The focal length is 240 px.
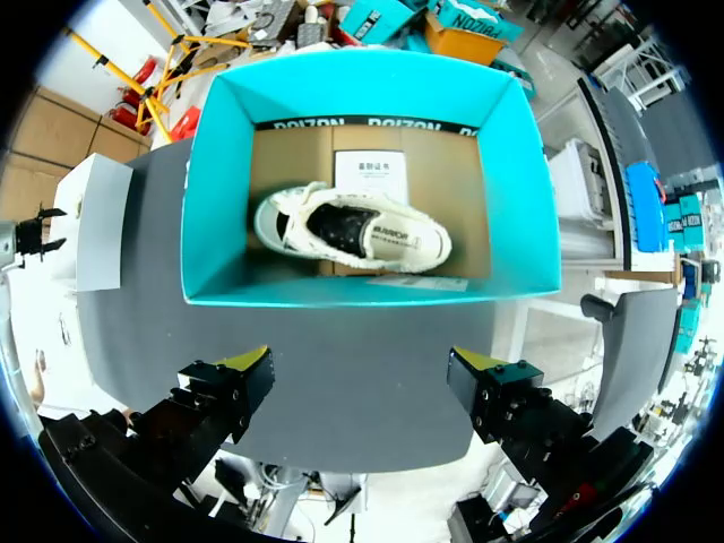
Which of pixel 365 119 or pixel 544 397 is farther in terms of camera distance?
pixel 365 119

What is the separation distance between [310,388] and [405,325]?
186 mm

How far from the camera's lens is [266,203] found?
0.946ft

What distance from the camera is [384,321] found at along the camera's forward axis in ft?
1.149

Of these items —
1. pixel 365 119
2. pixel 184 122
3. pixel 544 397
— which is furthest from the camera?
pixel 184 122

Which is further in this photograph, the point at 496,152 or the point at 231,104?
the point at 496,152

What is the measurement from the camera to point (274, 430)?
350mm

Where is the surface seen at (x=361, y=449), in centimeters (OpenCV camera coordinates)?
(-0.3, 33.8, 35.3)

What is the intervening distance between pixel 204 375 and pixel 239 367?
0.065 feet

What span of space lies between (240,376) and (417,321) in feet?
1.000

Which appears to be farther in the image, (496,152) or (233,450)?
(233,450)

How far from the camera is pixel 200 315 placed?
1.138 ft

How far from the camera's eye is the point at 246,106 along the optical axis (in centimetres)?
27.0

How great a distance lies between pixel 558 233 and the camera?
196mm

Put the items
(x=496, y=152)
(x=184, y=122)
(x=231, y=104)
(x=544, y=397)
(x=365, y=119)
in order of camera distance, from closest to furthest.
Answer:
(x=544, y=397) → (x=231, y=104) → (x=496, y=152) → (x=365, y=119) → (x=184, y=122)

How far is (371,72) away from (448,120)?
15.2 cm

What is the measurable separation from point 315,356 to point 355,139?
348 millimetres

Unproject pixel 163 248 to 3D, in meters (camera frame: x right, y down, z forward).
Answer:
(-0.386, -0.039, 0.345)

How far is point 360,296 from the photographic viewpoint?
21.4 centimetres

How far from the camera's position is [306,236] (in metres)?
0.260

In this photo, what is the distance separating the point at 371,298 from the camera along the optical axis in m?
0.208

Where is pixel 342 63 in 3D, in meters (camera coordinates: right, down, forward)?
(-0.025, -0.247, 0.211)

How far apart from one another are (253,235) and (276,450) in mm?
413
